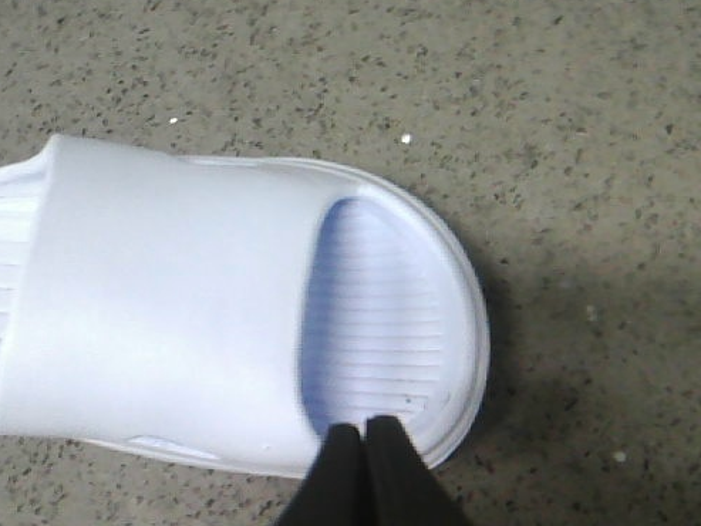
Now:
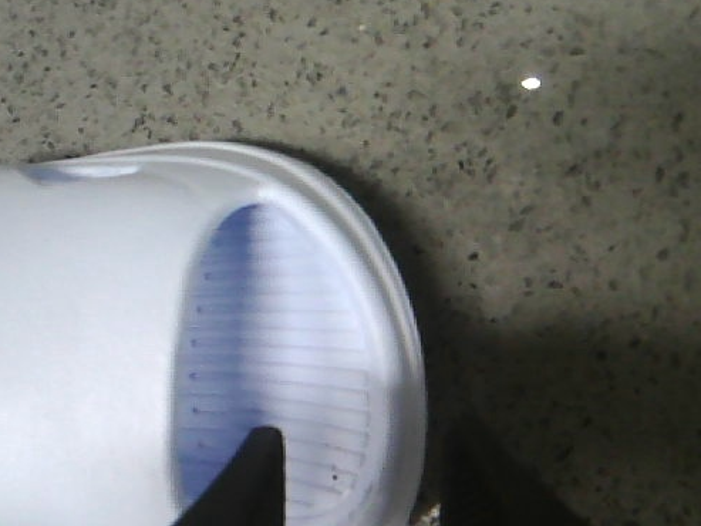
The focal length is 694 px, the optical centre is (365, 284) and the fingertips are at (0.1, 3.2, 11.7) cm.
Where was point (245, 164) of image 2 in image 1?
[342, 171]
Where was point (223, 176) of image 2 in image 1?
[329, 176]
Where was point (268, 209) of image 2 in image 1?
[357, 206]
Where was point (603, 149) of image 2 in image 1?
[599, 195]
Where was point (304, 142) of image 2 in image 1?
[373, 171]
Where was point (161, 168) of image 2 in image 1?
[277, 166]
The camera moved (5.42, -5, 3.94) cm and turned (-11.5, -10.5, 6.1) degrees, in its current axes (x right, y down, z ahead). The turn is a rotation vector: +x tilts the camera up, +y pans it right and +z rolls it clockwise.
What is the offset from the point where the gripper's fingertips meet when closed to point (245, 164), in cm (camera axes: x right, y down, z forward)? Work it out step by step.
In image 1: (342, 171)
Lens distortion: small
Without the rotation = (342, 171) rotated by (11.5, 10.5, -6.1) degrees = (452, 15)
Shift in x = 452 − 245 = 207 px
Pixels from centre = 452 − 365 = 87 px
Depth = (focal length × move right − pixels from centre × move ahead) ÷ shift = (694 × 5.42 − 87 × 3.94) ÷ 207 = (3761.48 − 342.78) ÷ 207 = 3418.7 ÷ 207 = 16.5 cm
Right of the camera = (x − centre x) × depth ÷ focal length = (245 − 365) × 16.5 ÷ 694 = -2.9 cm
Down from the camera = (y − centre y) × depth ÷ focal length = (164 − 284) × 16.5 ÷ 694 = -2.9 cm
From the fingertips = (right, down, depth) − fingertips = (-2.9, -2.9, 16.5) − (0.1, 3.2, 11.7) = (-3.0, -6.1, 4.8) cm
Between the fingers? no
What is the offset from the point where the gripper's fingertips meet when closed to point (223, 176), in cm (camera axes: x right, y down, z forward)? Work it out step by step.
In image 1: (329, 176)
Lens distortion: small
Without the rotation = (329, 176) rotated by (11.5, 10.5, -6.1) degrees = (439, 23)
Shift in x = 439 − 223 = 216 px
Pixels from centre = 439 − 365 = 74 px
Depth = (focal length × move right − pixels from centre × move ahead) ÷ shift = (694 × 5.42 − 74 × 3.94) ÷ 216 = (3761.48 − 291.56) ÷ 216 = 3469.92 ÷ 216 = 16.1 cm
Right of the camera = (x − centre x) × depth ÷ focal length = (223 − 365) × 16.1 ÷ 694 = -3.3 cm
Down from the camera = (y − centre y) × depth ÷ focal length = (176 − 284) × 16.1 ÷ 694 = -2.5 cm
From the fingertips = (right, down, depth) − fingertips = (-3.3, -2.5, 16.1) − (0.1, 3.2, 11.7) = (-3.4, -5.7, 4.4) cm
Between the fingers? no
